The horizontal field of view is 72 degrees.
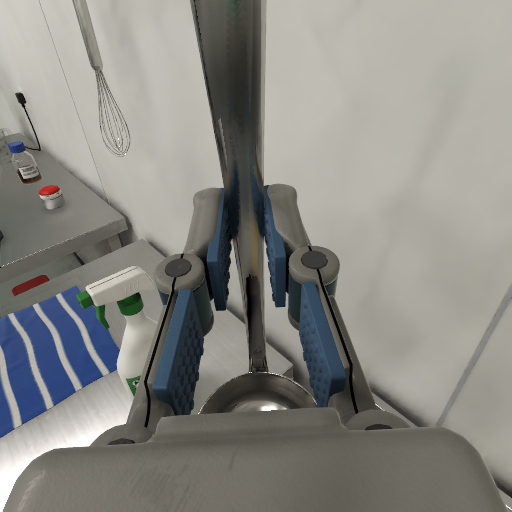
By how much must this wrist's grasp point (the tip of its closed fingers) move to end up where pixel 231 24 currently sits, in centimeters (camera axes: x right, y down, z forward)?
(-0.3, -4.8, -5.0)

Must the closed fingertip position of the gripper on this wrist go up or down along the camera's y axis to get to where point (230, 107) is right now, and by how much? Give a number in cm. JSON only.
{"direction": "up", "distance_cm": 3.4}

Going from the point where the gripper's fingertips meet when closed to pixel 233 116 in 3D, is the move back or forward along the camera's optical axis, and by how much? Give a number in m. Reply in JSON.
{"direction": "back", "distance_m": 0.031}

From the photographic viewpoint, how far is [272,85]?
415 millimetres

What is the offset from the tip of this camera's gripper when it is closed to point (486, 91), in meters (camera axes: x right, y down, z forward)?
(0.176, -0.114, 0.126)

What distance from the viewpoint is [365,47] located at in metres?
0.315

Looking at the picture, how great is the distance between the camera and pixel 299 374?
691 mm

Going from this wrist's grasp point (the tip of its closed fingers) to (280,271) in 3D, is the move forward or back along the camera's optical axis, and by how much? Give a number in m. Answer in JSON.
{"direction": "back", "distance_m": 0.026}

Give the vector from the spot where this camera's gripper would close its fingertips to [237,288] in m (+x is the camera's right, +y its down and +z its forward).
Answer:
(-0.035, 0.077, 0.592)

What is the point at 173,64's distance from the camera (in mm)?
547

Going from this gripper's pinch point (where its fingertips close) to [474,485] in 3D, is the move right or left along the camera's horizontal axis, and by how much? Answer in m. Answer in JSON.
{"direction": "right", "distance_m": 0.033}

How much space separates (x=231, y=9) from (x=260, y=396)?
0.234 metres

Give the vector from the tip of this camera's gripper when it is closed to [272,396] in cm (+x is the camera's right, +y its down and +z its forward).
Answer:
(1.5, 11.0, 11.7)

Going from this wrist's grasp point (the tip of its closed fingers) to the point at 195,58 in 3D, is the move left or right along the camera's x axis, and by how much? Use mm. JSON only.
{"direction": "left", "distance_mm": 83}

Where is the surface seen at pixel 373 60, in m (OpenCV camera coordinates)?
(0.105, -0.175, 0.314)

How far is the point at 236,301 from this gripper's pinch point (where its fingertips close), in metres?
0.635

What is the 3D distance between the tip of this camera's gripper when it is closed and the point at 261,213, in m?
0.009

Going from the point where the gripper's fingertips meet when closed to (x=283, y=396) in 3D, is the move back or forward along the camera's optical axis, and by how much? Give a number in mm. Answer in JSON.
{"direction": "forward", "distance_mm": 113}
